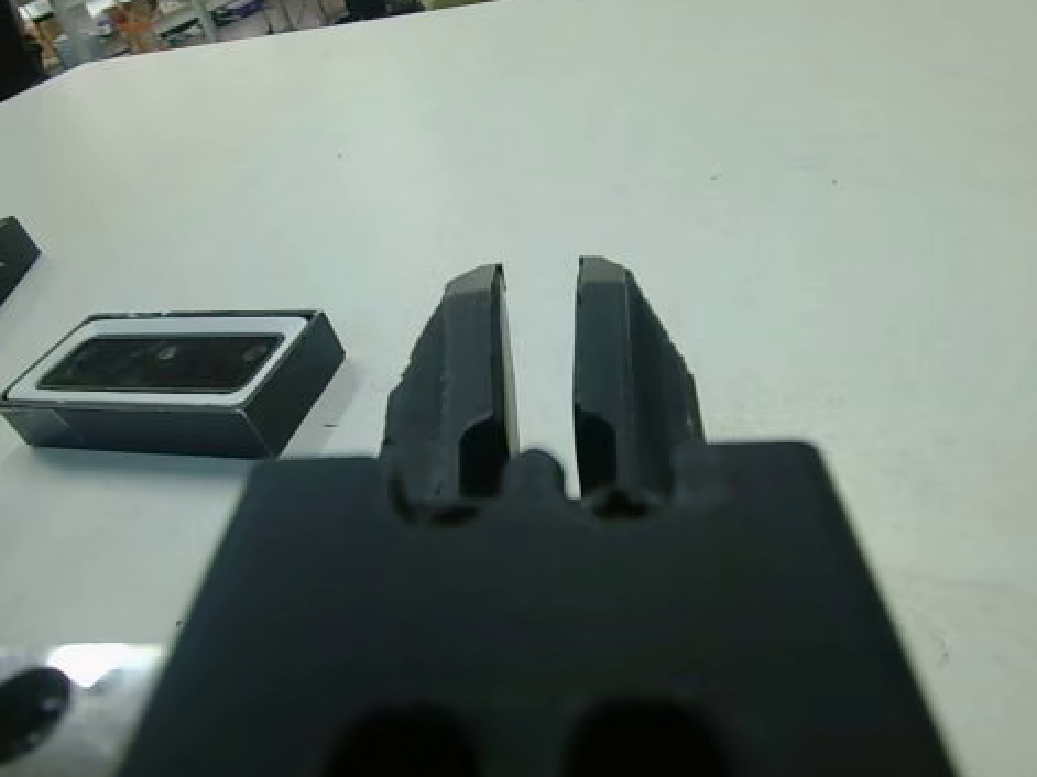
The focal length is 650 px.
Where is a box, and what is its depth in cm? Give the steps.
Position in the image: (84, 395)
Edge pixels: (12, 384), (326, 384)
Apparent size = 326 - 12 = 314 px
Physical size: about 11.2 cm
Distance from the camera = focal length * physical size / apparent size = 650 * 11.2 / 314 = 23.2 cm
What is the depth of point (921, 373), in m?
0.177
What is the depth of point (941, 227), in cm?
22.9
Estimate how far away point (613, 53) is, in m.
0.467
